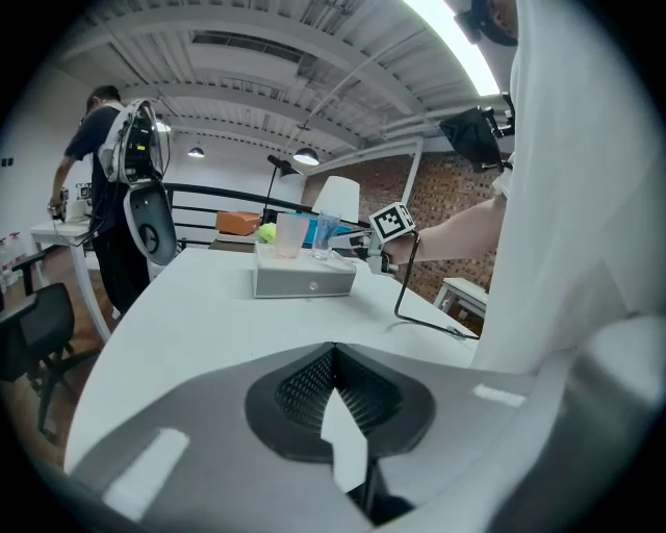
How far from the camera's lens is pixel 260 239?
0.661 meters

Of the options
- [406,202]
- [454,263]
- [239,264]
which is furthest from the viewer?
[406,202]

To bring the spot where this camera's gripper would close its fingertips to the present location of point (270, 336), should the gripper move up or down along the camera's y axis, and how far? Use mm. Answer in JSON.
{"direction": "down", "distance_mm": 60}

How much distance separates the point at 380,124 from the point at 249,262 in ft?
11.359

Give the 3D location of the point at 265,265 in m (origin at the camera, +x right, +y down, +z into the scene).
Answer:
(-0.130, 0.002, 0.292)

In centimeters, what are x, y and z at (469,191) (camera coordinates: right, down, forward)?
(175.5, -95.2, 152.9)

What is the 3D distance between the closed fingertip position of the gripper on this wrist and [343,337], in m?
0.181

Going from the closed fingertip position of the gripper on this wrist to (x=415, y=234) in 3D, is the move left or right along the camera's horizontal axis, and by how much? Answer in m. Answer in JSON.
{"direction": "right", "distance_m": 0.173}

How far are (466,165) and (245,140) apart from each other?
572.0 cm

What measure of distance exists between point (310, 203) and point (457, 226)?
6.129 m

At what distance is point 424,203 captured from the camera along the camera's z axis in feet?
6.935

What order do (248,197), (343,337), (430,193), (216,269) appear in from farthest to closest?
(430,193)
(248,197)
(216,269)
(343,337)

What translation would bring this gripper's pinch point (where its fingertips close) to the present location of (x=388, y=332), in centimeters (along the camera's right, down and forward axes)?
(11.3, 9.3, 20.6)

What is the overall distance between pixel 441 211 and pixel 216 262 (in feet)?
8.165

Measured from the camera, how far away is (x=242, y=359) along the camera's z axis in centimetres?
17.4

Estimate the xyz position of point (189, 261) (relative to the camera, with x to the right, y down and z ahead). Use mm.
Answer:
(-396, -9, 348)

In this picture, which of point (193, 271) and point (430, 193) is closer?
point (193, 271)

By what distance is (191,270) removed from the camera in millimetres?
316

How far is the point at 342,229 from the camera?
0.984m

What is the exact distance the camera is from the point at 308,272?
339 millimetres

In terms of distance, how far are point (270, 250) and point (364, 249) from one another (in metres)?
0.231

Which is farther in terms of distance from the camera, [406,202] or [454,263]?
[406,202]

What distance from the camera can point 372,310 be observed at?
0.388m

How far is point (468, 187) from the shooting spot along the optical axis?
1.535 metres

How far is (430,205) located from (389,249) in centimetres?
229.2

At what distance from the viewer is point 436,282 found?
6.290 ft
